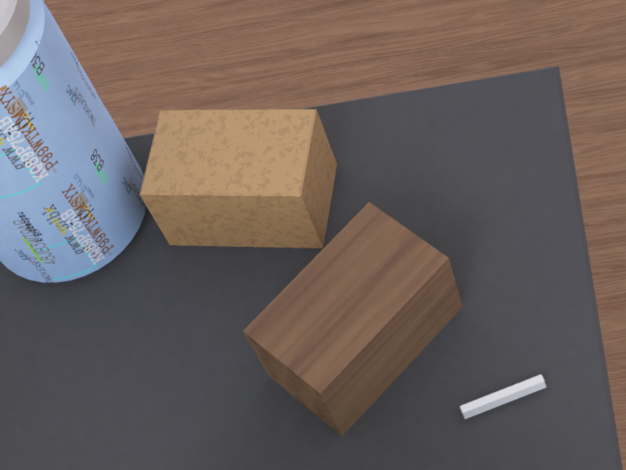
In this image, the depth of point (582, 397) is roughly 56.8 cm.
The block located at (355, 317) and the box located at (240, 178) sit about 8.2 cm from each other.
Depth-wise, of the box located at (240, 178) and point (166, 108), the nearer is the box located at (240, 178).
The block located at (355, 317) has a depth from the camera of 56.1 cm.
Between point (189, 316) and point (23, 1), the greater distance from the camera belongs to point (189, 316).
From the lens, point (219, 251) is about 63.8 cm away.
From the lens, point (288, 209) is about 60.3 cm away.
